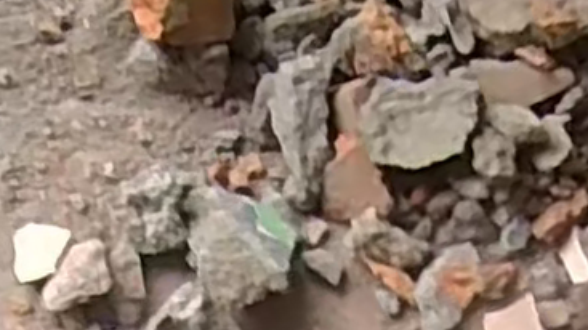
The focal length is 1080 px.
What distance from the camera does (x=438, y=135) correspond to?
604 mm

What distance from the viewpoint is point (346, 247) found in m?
0.624

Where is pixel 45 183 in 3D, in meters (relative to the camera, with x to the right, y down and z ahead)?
(-0.145, 0.011, 0.628)

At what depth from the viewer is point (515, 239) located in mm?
622

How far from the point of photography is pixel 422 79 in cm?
63.3

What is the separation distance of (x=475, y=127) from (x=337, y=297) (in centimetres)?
12.1

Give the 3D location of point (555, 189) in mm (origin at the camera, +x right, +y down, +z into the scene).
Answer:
(145, 14, 616)

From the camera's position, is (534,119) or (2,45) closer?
(534,119)

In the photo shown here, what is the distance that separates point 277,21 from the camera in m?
0.666

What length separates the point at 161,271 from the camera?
0.603 meters

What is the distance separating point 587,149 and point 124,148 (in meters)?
0.267

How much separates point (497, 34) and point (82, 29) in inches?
9.84

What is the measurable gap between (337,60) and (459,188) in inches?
4.28

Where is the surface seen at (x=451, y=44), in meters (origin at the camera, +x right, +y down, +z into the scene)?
(0.089, -0.069, 0.631)

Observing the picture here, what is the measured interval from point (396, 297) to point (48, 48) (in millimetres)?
261

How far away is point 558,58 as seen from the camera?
0.620 meters

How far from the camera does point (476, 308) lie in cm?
60.9

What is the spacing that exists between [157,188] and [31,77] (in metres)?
0.124

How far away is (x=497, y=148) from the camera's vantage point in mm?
602
